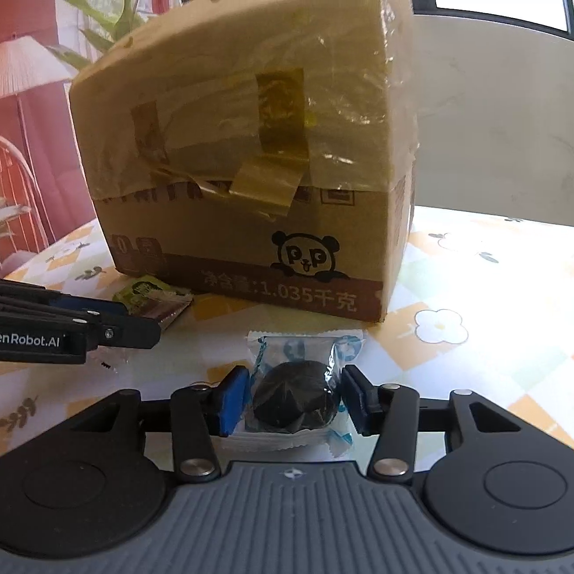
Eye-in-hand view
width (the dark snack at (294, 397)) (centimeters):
3.2
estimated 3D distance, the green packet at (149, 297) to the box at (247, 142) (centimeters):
15.5
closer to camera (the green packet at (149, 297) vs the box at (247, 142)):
box
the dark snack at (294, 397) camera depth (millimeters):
122
